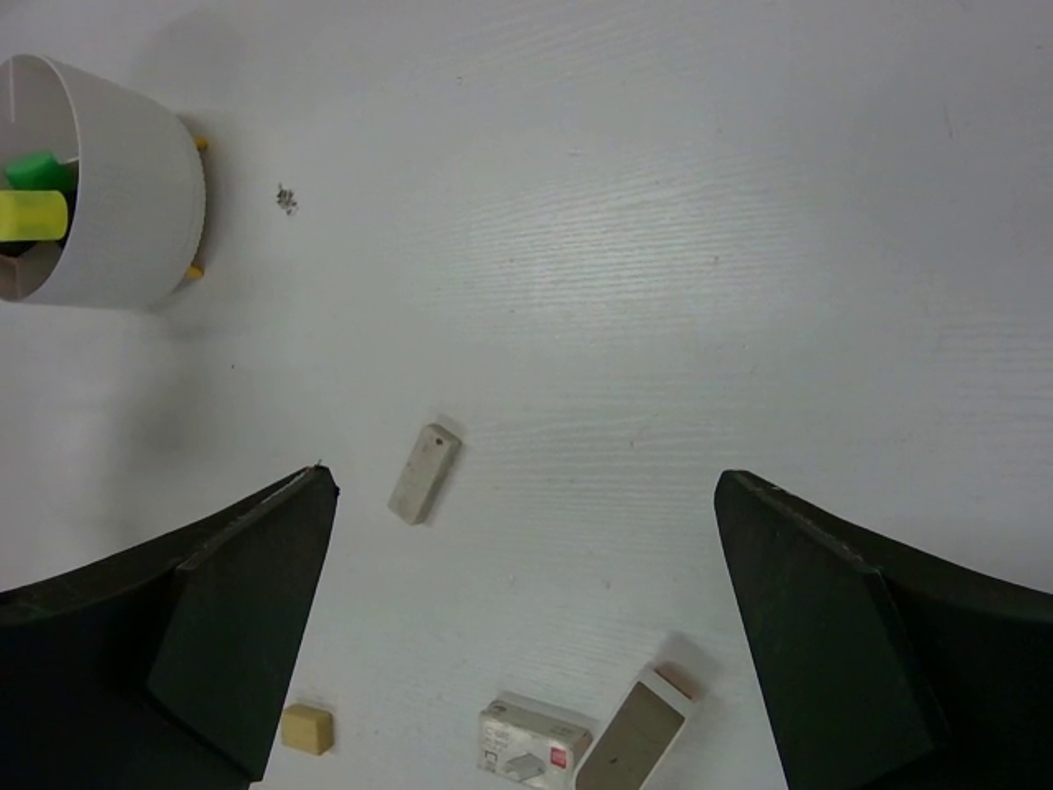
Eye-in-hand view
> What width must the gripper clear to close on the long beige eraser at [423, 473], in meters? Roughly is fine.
The long beige eraser at [423, 473]: about 0.02 m.
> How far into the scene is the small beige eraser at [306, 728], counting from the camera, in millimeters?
Around 391 mm.
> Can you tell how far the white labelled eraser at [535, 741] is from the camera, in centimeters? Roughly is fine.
31 cm, roughly.
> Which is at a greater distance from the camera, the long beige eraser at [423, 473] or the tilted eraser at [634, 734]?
Farther: the long beige eraser
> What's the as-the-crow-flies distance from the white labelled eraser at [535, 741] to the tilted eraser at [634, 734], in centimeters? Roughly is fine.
Around 6 cm.
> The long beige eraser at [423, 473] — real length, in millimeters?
My estimate is 59 mm.
